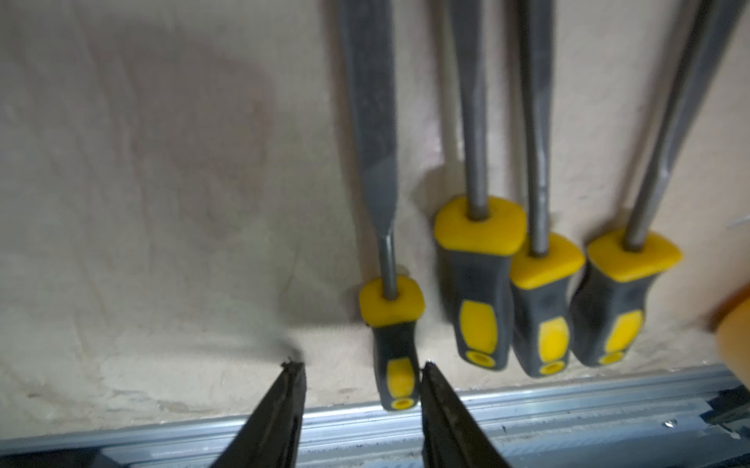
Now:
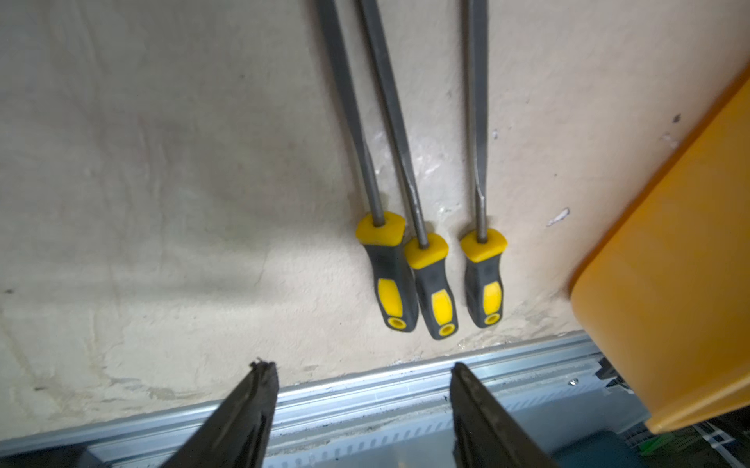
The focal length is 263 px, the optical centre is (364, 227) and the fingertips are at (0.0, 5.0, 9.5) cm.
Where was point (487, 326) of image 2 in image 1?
[600, 365]
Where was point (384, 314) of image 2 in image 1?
[461, 344]
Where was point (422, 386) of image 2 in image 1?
[479, 415]
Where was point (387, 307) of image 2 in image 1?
[470, 338]
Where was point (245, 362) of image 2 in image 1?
[268, 381]
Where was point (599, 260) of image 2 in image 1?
out of view
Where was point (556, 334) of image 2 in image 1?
[667, 369]
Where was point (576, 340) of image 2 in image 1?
[691, 377]
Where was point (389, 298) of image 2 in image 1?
[477, 327]
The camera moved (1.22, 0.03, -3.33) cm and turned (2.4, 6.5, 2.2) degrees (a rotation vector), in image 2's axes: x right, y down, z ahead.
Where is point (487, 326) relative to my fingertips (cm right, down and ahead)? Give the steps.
Match in image 1: (600, 365)
Lens distortion: small
Corrected for the turn = (600, 365) rotated by (-2.4, -6.5, -2.2) degrees = (560, 358)
Disparity in x = 560 − 487 = 73 px
Pixels from centre = 560 − 364 = 196 px
Depth = (focal length × move right − pixels from centre × move ahead) / disparity = (263 × 1.22 − 196 × (-3.33)) / 73 = (320.86 − (-652.68)) / 73 = 973.54 / 73 = 13.3 cm
Right of the camera ≈ 6.2 cm
Down from the camera ≈ 4.7 cm
Offset = (right, down, depth) − fingertips = (6.2, 4.7, 13.3) − (0.0, 5.0, 9.5) = (6.2, -0.3, 3.8) cm
If I closed now, would that point be between the fingertips? no
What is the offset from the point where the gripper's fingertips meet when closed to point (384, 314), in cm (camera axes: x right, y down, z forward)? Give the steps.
Match in image 1: (461, 344)
Lens distortion: small
Corrected for the turn = (461, 344) rotated by (-2.4, -6.5, -2.2) degrees = (434, 350)
Disparity in x = 434 − 384 = 50 px
Pixels from centre = 434 − 364 = 70 px
Depth = (focal length × move right − pixels from centre × move ahead) / disparity = (263 × 1.22 − 70 × (-3.33)) / 50 = (320.86 − (-233.1)) / 50 = 553.96 / 50 = 11.1 cm
Right of the camera ≈ 0.8 cm
Down from the camera ≈ 3.4 cm
Offset = (right, down, depth) − fingertips = (0.8, 3.4, 11.1) − (0.0, 5.0, 9.5) = (0.8, -1.6, 1.6) cm
If I closed now, would that point be between the fingertips? no
